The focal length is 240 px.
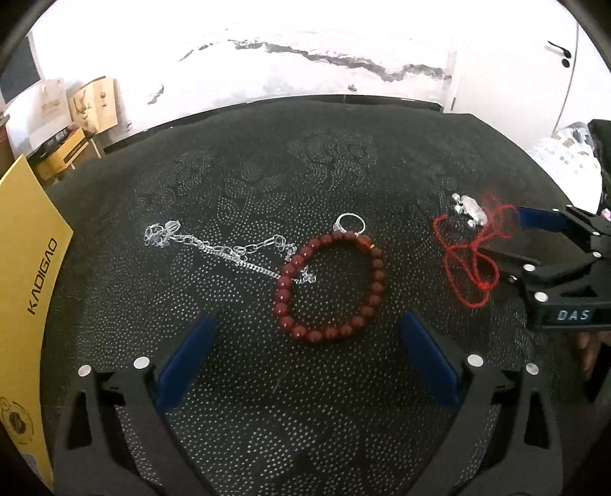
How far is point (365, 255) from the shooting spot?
13.7 cm

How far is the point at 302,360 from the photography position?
0.102 m

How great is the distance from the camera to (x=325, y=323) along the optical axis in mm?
114

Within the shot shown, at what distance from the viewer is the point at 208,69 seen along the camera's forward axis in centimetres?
95.3

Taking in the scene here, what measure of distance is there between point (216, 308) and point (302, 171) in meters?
0.127

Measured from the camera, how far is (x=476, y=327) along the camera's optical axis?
0.106m

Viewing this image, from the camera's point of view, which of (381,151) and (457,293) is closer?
(457,293)

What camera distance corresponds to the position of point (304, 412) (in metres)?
0.087

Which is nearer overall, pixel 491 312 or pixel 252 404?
pixel 252 404

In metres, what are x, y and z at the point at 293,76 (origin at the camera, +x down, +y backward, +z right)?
(-1.023, -1.123, -0.075)

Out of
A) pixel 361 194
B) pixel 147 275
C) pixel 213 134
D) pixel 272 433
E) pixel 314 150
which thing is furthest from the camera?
pixel 213 134

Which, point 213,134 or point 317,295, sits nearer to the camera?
point 317,295

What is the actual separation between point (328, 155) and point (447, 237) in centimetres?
12.5

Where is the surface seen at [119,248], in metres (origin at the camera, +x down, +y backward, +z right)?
(0.001, -0.140, -0.146)

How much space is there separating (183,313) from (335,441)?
0.337 feet

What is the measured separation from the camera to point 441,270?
131mm

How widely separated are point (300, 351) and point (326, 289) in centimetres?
3.7

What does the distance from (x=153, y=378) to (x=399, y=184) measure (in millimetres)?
203

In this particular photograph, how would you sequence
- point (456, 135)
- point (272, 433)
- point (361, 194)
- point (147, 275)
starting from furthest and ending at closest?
1. point (456, 135)
2. point (361, 194)
3. point (147, 275)
4. point (272, 433)

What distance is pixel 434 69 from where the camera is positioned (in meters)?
1.124

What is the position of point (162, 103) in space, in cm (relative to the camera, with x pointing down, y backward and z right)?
(-87.7, -101.7, -86.6)

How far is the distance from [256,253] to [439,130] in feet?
0.995

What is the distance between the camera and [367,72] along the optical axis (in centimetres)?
115.5
